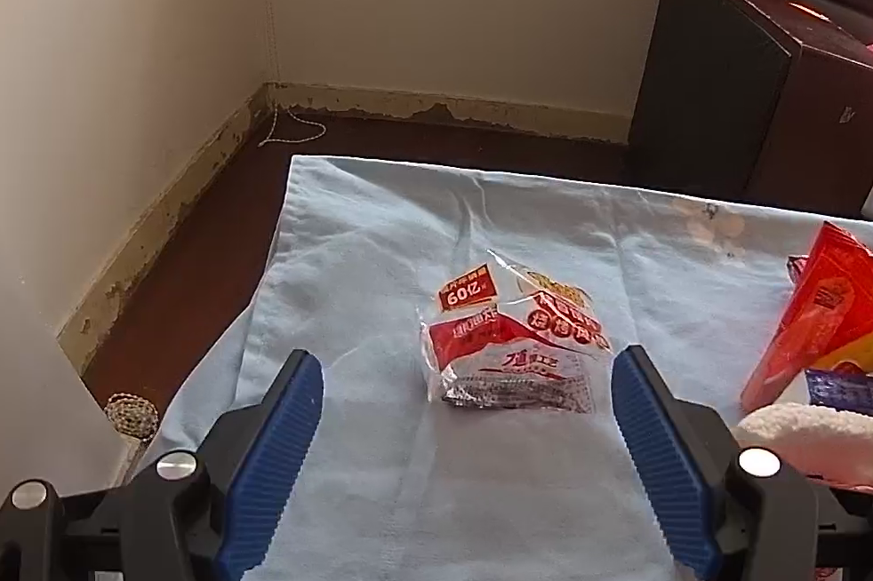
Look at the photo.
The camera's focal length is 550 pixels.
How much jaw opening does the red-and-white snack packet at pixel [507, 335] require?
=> About 0.070 m
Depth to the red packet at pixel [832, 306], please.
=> About 0.202 m
